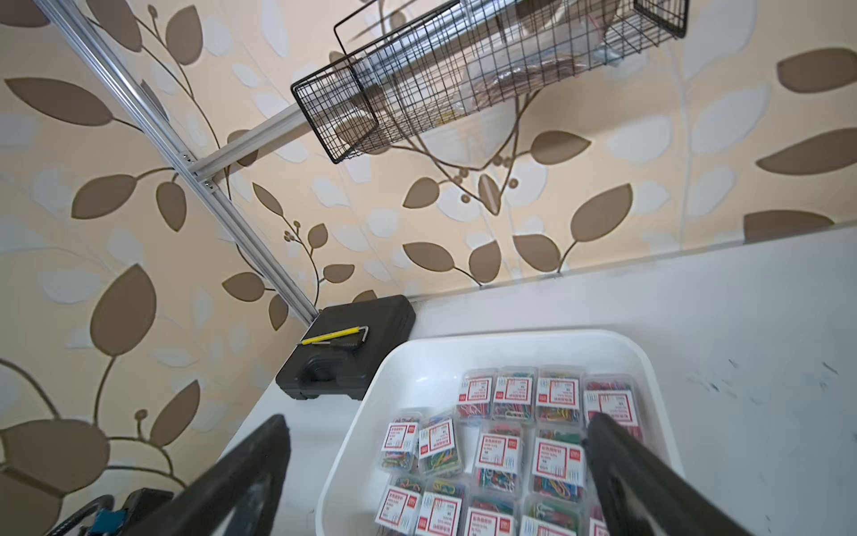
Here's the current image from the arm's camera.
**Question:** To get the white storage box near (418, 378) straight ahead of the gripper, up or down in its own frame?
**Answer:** down

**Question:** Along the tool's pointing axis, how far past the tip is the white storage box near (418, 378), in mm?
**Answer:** 298

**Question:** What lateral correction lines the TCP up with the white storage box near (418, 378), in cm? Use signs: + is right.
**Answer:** -3.1

